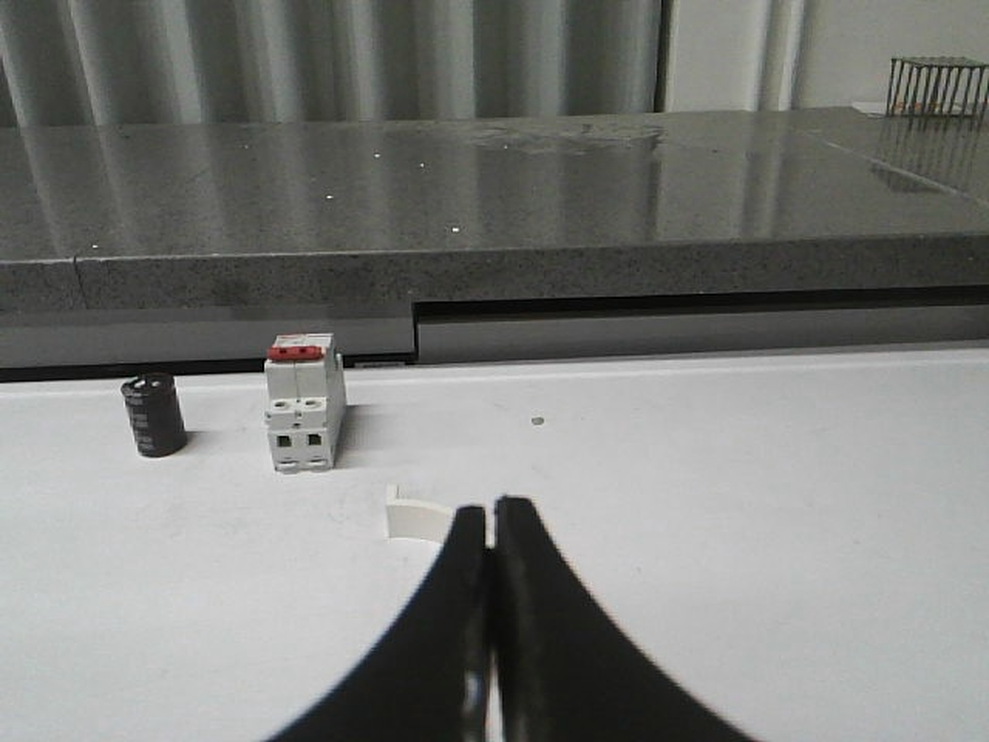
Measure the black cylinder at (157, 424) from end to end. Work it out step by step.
Actual span ≈ 5.4 cm
Endpoints: (144, 374), (166, 454)
Span in the image = √((166 − 144)² + (454 − 374)²) = 83 px
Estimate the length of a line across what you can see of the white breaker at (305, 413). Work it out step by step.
Actual span ≈ 8.3 cm
Endpoints: (303, 334), (307, 468)
Span in the image = √((307 − 303)² + (468 − 334)²) = 134 px
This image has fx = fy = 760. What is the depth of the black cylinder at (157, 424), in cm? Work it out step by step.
Depth = focal length × actual span ÷ span in the image = 760 × 5.4 ÷ 83 = 49.4 cm
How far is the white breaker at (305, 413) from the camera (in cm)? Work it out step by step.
Depth = focal length × actual span ÷ span in the image = 760 × 8.3 ÷ 134 = 47.1 cm
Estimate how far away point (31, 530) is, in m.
0.420
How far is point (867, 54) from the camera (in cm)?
107.2
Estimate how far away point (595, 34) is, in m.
1.028
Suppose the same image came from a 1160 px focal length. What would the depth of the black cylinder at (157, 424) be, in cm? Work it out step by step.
Depth = focal length × actual span ÷ span in the image = 1160 × 5.4 ÷ 83 = 75.5 cm
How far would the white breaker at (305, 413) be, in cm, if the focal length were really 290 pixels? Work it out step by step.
Depth = focal length × actual span ÷ span in the image = 290 × 8.3 ÷ 134 = 18.0 cm
